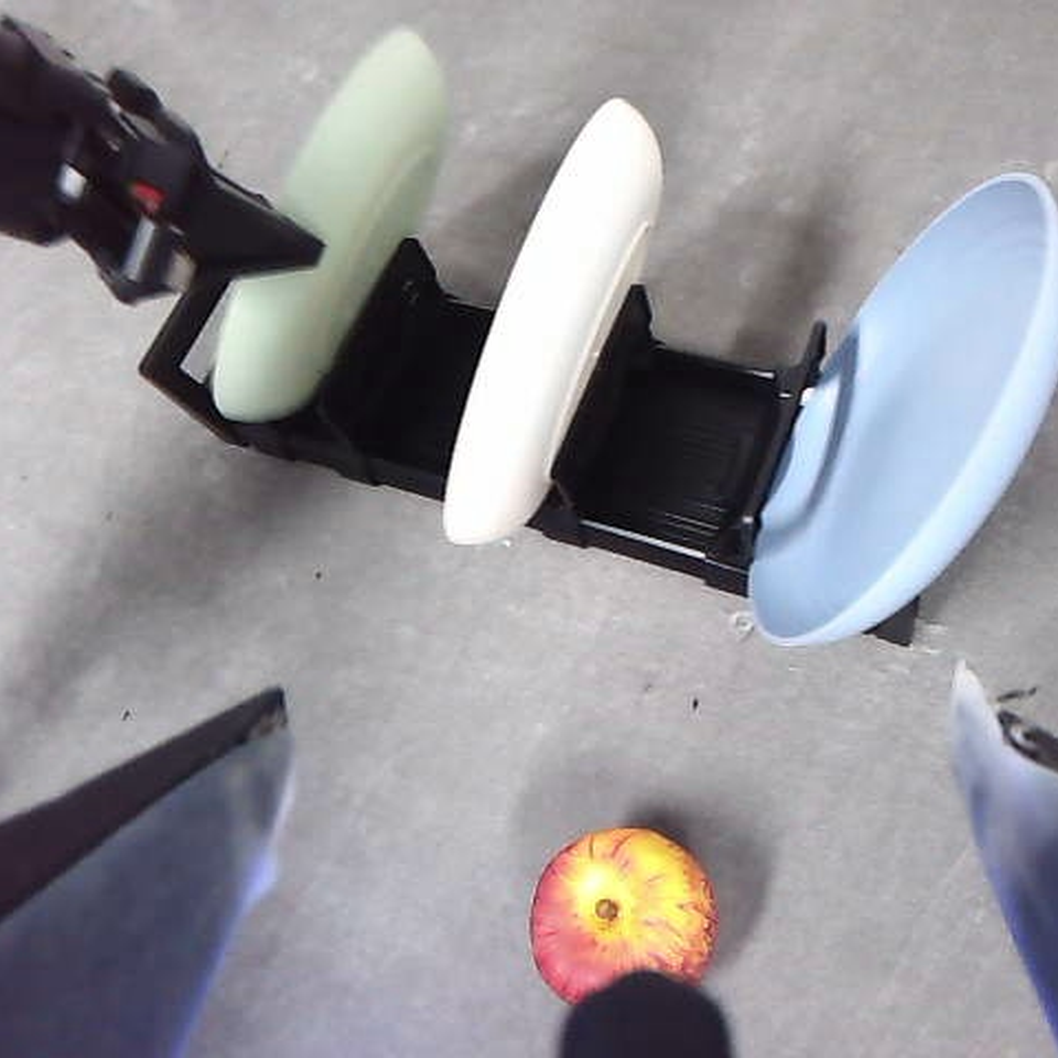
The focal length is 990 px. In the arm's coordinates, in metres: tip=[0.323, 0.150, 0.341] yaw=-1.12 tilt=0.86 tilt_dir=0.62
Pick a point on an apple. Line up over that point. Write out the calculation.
Apple: at (624, 902)
Spot straight below the gripper: (767, 934)
Offset right in the picture ≈ -0.050 m
Offset up in the picture ≈ 0.007 m
Picture right, in the arm's axes = (cos(yaw), sin(yaw)) = (cos(-1.12), sin(-1.12)) = (0.436, -0.900)
Picture up, in the arm's axes = (-sin(yaw), cos(yaw)) = (0.900, 0.436)
Move = offset right × picture right + offset up × picture up = -0.050 × (0.436, -0.900) + 0.007 × (0.900, 0.436) = (-0.015, 0.048) m
New position = tip + move = (0.323, 0.150) + (-0.015, 0.048) = (0.308, 0.198) m
Distance to move = √((-0.015)² + 0.048²) = 0.050 m
Lined up already (within 0.02 m)? 0.050 ≥ 0.02, so no
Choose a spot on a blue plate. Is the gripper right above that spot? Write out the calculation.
Blue plate: at (924, 413)
Spot straight below the gripper: (767, 934)
Offset right in the picture ≈ 0.075 m
Offset up in the picture ≈ 0.173 m
Picture right, in the arm's axes = (cos(yaw), sin(yaw)) = (cos(-1.12), sin(-1.12)) = (0.436, -0.900)
Picture up, in the arm's axes = (-sin(yaw), cos(yaw)) = (0.900, 0.436)
Move = offset right × picture right + offset up × picture up = 0.075 × (0.436, -0.900) + 0.173 × (0.900, 0.436) = (0.188, 0.008) m
New position = tip + move = (0.323, 0.150) + (0.188, 0.008) = (0.511, 0.158) m
Distance to move = √(0.188² + 0.008²) = 0.188 m
Lined up (within 0.02 m)? 0.188 ≥ 0.02, so no
